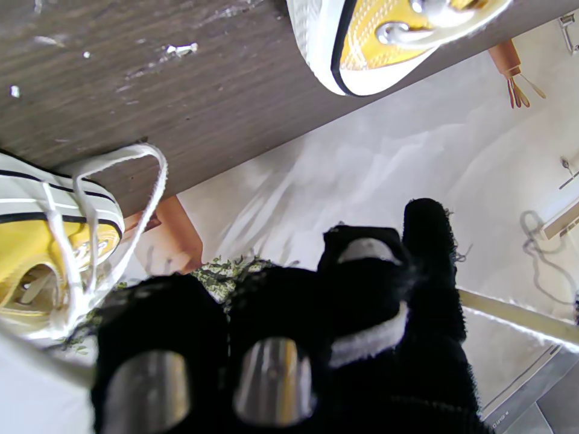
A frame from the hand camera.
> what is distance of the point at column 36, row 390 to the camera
Roughly 428 millimeters
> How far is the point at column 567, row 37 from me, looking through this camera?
Roughly 560 millimeters
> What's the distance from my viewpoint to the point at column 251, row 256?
Roughly 497 millimeters
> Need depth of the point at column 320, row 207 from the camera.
Roughly 532 millimeters
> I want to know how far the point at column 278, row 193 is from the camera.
Roughly 515 millimeters
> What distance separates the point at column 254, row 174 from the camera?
Roughly 500 millimeters
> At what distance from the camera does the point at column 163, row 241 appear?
Roughly 467 millimeters
